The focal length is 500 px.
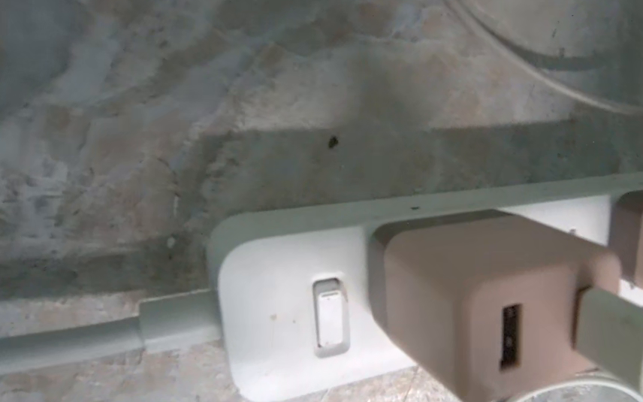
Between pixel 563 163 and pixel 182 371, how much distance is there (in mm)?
135

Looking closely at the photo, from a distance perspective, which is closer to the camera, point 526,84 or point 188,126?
point 188,126

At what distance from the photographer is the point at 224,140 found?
139 millimetres

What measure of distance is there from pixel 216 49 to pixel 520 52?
0.289 feet

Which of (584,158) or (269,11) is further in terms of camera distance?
(584,158)

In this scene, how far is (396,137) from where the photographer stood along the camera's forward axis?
150 millimetres

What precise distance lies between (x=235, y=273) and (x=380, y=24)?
0.07m

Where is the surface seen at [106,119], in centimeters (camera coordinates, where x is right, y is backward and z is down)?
(-4.6, -13.3, -1.6)

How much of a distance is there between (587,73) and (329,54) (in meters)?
0.09

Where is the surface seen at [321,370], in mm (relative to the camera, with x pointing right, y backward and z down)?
(1, -121, 39)

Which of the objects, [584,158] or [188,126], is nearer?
[188,126]

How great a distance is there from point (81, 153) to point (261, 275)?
5.0 centimetres

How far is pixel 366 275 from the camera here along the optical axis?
0.396ft

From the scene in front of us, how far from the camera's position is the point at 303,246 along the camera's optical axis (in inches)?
4.57

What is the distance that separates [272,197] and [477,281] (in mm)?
71

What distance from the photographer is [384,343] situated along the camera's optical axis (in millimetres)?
124

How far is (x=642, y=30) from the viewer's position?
165 mm

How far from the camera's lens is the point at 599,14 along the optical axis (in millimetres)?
160

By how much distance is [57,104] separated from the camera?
13.0 cm

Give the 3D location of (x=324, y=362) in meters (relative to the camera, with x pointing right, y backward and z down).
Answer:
(0.001, -0.121, 0.037)

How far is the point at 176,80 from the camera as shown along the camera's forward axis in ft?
0.44
